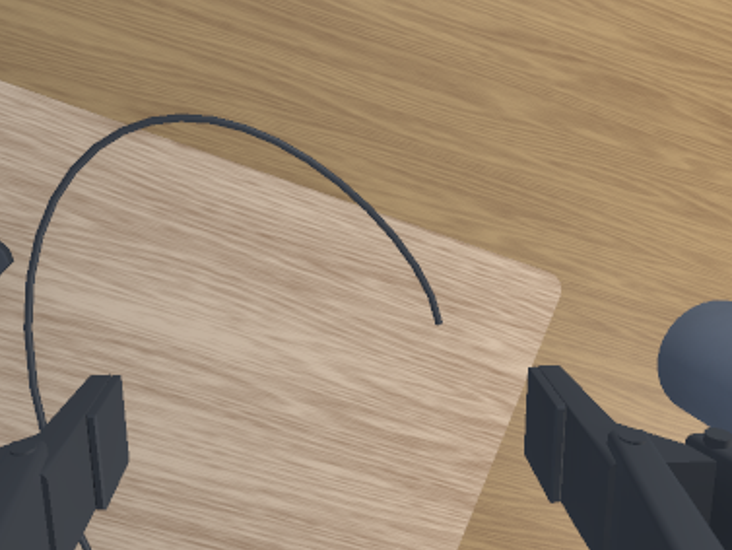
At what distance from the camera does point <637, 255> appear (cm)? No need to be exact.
~41 centimetres.
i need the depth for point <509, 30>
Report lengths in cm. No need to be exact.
~37 centimetres.
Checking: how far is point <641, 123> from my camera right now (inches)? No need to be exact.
~15 inches.
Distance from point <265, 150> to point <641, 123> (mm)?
~207 millimetres.
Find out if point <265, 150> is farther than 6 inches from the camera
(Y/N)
Y.
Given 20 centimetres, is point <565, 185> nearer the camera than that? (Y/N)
N.
